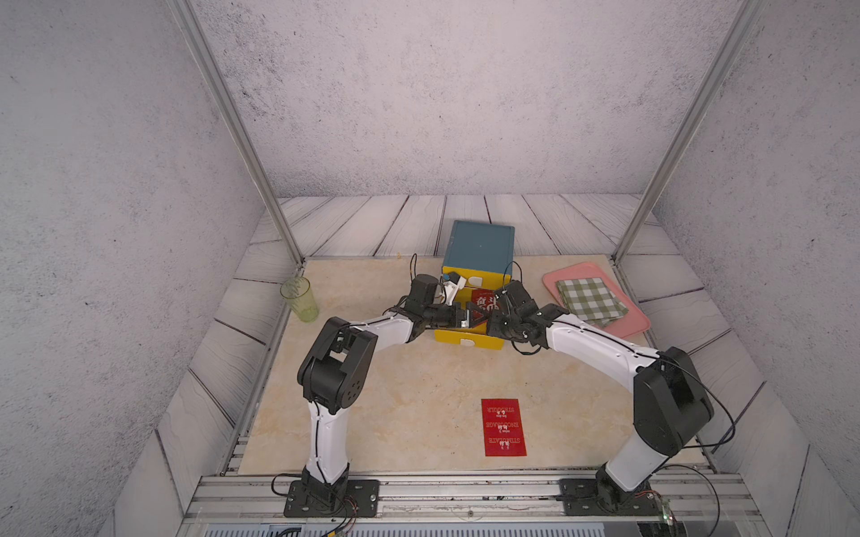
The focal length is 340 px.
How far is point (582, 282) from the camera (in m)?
1.135
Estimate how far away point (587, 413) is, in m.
0.874
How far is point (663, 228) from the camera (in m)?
1.031
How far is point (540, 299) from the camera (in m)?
1.117
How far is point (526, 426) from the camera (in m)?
0.856
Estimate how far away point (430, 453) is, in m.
0.818
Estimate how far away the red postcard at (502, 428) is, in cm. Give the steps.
True span ≈ 10.3 cm
Edge pixels: (482, 429), (523, 426)
Apparent span = √((523 − 482)² + (429 − 426)²) = 41 px
Depth = focal length × true span ÷ apparent span = 340 × 10.3 ÷ 41 = 85.4 cm
